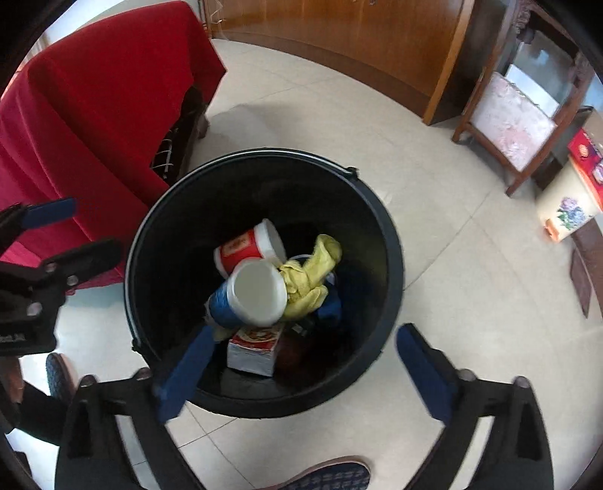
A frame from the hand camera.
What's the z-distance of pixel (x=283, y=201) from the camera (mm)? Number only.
277

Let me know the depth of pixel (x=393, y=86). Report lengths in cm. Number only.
66.3

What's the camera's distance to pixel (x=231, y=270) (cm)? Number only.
28.3

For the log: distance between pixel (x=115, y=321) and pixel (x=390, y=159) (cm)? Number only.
78.9

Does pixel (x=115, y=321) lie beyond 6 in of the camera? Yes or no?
Yes

